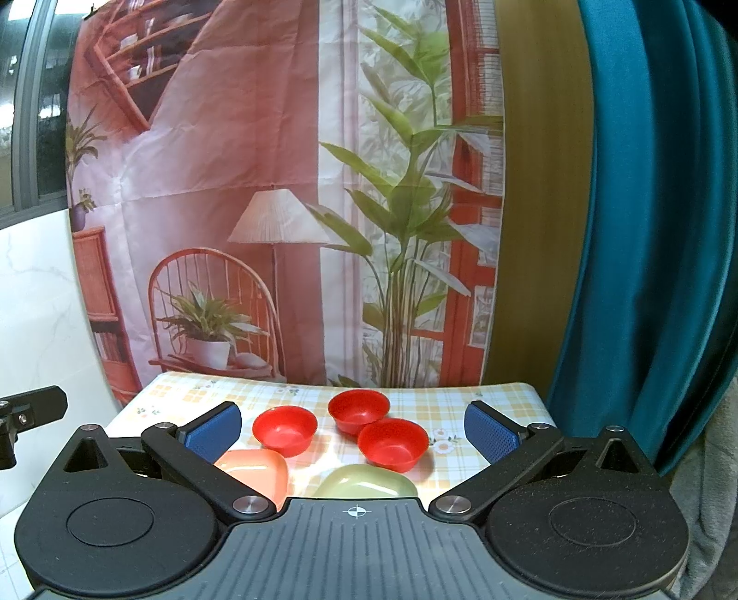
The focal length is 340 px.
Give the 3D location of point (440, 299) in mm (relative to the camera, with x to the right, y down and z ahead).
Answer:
(187, -51, 749)

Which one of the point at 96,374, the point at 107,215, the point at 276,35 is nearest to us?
the point at 276,35

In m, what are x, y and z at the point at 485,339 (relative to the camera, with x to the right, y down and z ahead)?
(0.302, 0.038, 0.769)

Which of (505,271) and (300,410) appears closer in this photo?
(300,410)

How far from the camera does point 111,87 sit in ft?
2.05

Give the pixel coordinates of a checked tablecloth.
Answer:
[461,406]

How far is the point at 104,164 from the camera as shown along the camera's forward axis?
0.72 metres

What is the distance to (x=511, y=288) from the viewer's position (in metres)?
0.73

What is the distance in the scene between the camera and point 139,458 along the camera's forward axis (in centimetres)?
7.4

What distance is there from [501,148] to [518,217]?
15.7 cm

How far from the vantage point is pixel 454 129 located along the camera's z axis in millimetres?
606

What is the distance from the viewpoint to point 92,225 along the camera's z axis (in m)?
0.81

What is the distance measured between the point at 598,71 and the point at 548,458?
0.83 meters

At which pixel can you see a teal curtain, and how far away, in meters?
[646,231], 0.410 meters

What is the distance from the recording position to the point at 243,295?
81.6 cm

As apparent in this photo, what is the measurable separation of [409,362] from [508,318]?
0.26 m

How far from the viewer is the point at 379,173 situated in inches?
26.22

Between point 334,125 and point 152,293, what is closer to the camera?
point 334,125

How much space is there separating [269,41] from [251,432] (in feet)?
2.75

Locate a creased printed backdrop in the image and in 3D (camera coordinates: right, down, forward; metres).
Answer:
(258, 194), at (-0.214, -0.284, 0.713)
